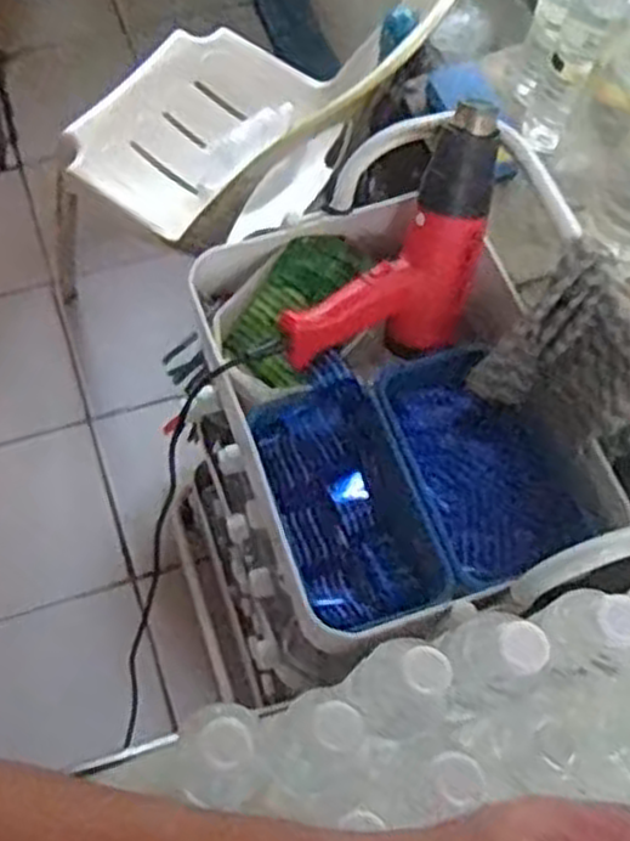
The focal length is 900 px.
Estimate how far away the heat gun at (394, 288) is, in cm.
81.5
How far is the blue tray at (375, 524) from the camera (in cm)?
82.7
